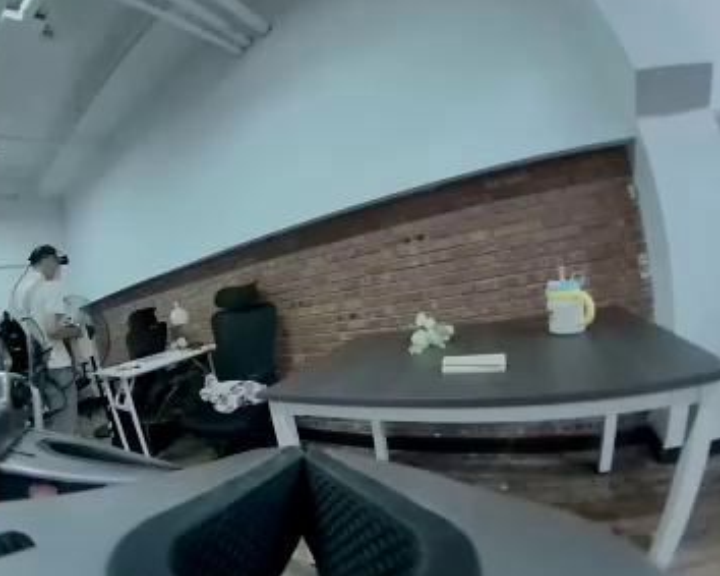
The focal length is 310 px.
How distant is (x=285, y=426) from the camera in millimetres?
873

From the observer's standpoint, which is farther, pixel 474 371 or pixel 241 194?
pixel 241 194

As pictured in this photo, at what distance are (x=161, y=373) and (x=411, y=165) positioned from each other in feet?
6.37

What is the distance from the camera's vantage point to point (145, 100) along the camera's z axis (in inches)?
81.96

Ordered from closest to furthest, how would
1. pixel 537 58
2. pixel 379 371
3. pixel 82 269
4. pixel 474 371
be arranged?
pixel 474 371
pixel 379 371
pixel 537 58
pixel 82 269

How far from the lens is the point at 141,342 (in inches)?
77.55

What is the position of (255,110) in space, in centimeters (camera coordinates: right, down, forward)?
(-61.0, -110.7, 168.7)

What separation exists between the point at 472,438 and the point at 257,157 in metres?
2.00

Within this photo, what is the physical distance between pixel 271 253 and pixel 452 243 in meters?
1.08

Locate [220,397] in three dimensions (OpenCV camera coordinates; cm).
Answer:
(-79.2, 64.0, 158.6)

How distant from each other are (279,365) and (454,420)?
1.50 m

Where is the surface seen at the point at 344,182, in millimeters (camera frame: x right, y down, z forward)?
(-68, -541, 1537)

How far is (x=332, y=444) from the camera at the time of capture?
1833 millimetres

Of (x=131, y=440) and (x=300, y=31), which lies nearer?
(x=300, y=31)

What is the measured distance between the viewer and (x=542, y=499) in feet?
3.51

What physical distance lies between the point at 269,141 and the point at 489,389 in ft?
5.57

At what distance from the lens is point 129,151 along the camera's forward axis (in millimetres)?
2235

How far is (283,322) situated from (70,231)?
3590mm

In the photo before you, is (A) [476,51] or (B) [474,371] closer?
(B) [474,371]

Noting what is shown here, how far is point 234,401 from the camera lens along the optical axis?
1.51 meters

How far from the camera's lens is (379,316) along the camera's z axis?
65.70 inches

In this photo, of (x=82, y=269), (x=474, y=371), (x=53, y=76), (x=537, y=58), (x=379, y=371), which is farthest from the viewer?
(x=82, y=269)

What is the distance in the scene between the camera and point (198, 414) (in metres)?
1.49
